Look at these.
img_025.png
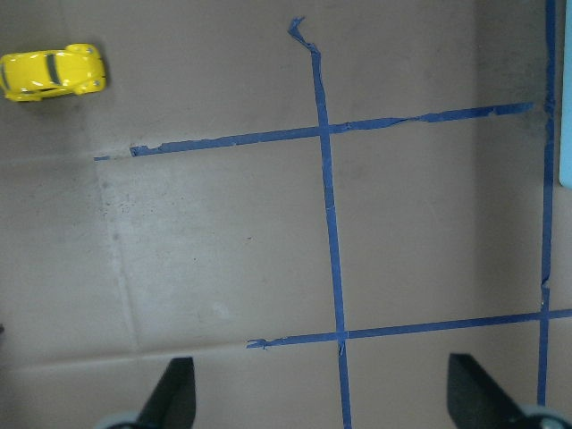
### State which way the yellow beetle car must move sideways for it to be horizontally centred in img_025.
Right

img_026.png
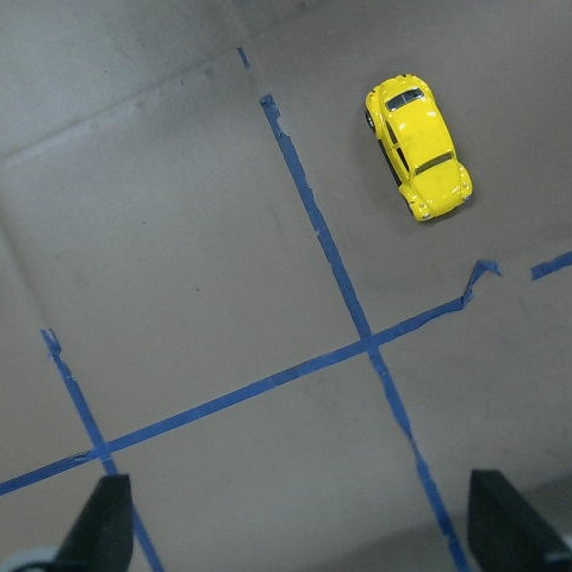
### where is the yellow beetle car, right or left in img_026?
Right

